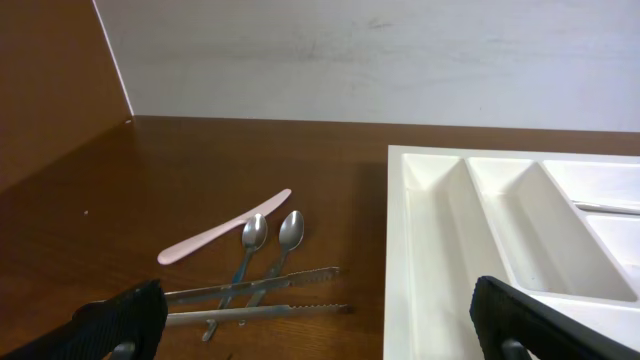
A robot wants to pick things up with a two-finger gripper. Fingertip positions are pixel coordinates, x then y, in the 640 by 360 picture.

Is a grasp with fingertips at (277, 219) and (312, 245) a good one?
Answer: Yes

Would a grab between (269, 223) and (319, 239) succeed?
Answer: Yes

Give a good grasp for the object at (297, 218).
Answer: [[276, 227], [310, 236]]

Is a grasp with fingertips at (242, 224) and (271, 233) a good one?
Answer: Yes

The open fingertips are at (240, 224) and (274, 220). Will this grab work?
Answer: Yes

